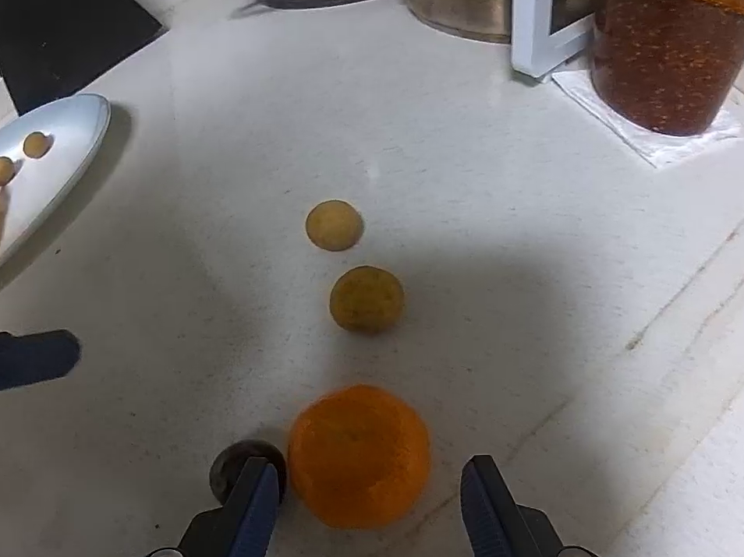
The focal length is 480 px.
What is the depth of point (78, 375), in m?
0.205
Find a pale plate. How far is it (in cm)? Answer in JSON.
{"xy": [77, 120], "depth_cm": 30.3}
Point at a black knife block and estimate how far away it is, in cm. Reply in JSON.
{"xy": [55, 22], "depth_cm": 29.6}
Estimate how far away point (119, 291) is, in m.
0.226
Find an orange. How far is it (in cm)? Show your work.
Position in the image: (359, 447)
Edges: (288, 456), (430, 456)
Size in pixels = 430 - 288 = 142 px
Actual size: about 4.4 cm
Depth = focal length * actual size / size in pixels = 480 * 4.4 / 142 = 14.9 cm
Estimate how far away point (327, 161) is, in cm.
24.6
